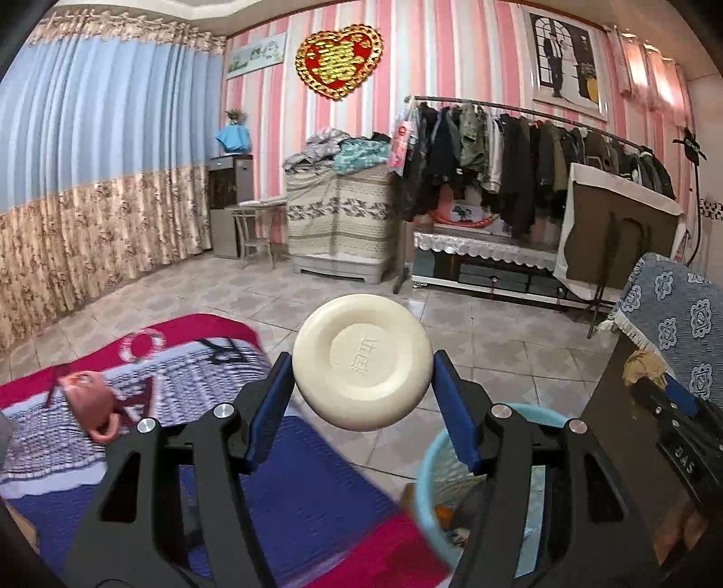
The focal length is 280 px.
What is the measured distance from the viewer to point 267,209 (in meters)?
2.27

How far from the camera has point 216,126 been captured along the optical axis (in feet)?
7.66

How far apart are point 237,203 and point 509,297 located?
245.1cm

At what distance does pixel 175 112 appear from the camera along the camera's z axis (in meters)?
1.80

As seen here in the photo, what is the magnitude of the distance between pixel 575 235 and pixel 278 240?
2390 millimetres

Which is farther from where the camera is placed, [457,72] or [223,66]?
[223,66]

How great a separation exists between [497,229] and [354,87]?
1.66 metres

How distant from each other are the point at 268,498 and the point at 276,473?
31 millimetres

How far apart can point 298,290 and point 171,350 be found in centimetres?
153.2

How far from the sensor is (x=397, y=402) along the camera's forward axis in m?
0.10

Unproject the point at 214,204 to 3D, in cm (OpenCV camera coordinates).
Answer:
(-147.3, -84.1, 244.9)

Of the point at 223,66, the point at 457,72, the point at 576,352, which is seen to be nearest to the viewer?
the point at 576,352

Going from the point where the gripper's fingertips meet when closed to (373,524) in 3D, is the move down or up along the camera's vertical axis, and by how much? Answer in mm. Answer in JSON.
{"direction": "down", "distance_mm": 172}

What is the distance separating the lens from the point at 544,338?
1345 mm

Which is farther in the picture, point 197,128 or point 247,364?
point 197,128

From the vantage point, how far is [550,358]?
117.0 centimetres

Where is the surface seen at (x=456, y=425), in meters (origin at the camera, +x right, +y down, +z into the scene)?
(0.030, 0.044, 0.078)

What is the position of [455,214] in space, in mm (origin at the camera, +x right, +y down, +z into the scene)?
(735, -574, 2042)

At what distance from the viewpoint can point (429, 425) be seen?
857mm

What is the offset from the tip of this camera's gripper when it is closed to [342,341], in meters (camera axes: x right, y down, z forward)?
(-0.007, -0.013, -0.020)

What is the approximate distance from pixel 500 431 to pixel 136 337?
0.51m

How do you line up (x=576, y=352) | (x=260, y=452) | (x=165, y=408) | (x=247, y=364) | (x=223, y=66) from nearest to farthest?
(x=260, y=452) < (x=165, y=408) < (x=247, y=364) < (x=576, y=352) < (x=223, y=66)

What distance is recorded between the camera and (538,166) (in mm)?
1322

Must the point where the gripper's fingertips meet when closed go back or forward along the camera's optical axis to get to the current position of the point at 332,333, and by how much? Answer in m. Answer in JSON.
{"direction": "back", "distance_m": 0.019}

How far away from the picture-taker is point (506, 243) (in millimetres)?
1720

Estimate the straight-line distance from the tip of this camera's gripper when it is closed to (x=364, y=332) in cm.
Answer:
2.4

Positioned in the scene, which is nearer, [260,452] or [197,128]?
[260,452]
